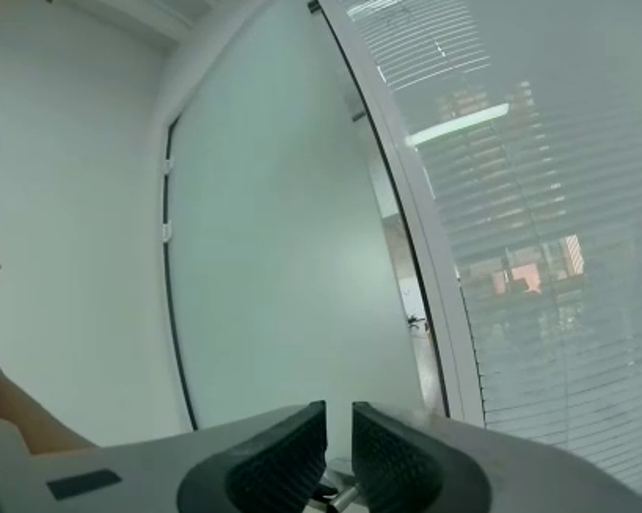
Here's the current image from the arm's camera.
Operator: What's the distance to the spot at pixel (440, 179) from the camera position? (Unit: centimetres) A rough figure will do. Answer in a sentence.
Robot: That's 38 cm.
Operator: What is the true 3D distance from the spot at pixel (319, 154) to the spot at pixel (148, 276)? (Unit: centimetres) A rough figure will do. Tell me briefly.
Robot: 88 cm
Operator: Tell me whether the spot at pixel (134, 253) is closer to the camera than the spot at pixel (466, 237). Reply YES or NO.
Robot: NO.
